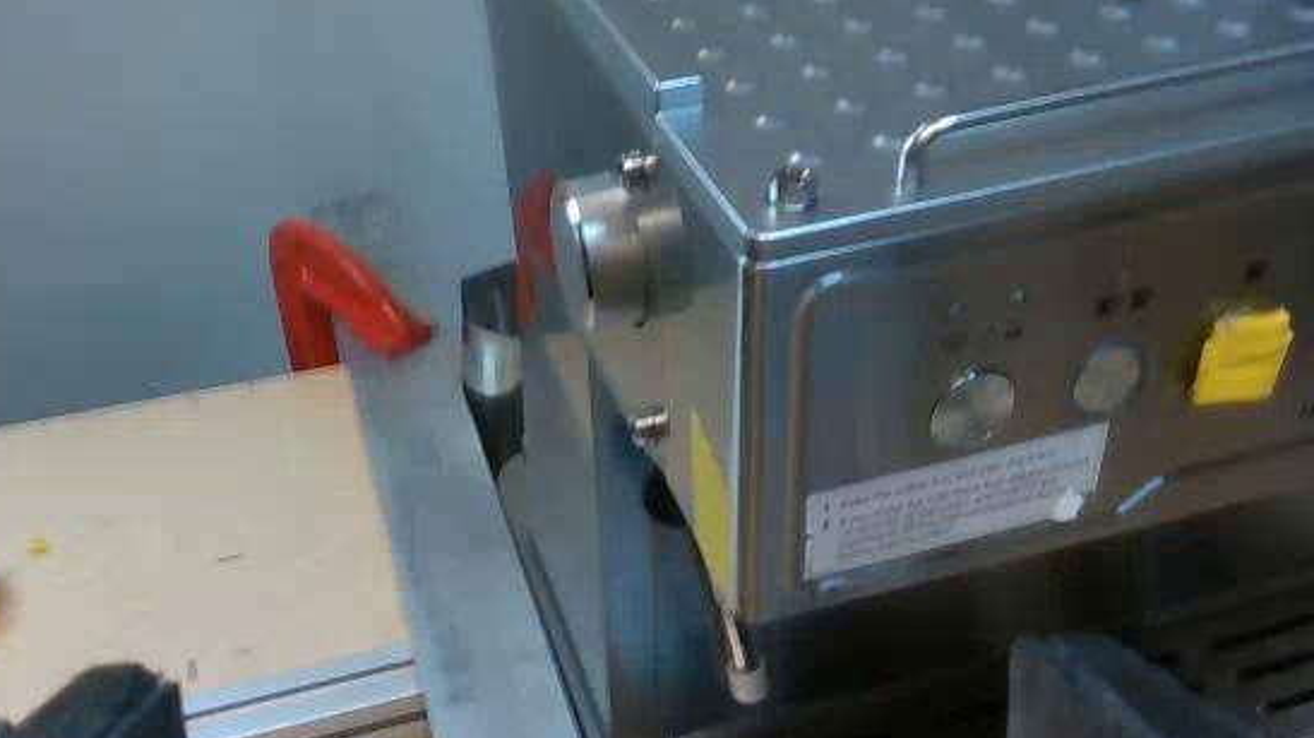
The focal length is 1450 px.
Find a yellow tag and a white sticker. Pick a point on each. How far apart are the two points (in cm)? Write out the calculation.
Yellow tag: at (1240, 352), depth: about 28.5 cm
White sticker: at (954, 503), depth: about 30.4 cm
Difference across the image: about 5.9 cm
Depth difference = 30.4 - 28.5 = 1.9 cm
Total distance = sqrt(difference across the image^2 + depth difference^2) = sqrt(5.9^2 + 1.9^2) = 6.2 cm
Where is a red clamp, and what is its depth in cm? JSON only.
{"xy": [342, 292], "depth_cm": 72.4}
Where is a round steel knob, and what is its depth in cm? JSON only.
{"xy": [616, 236], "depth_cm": 31.3}
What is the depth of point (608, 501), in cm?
44.3
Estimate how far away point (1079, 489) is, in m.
0.31
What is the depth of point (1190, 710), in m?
0.10
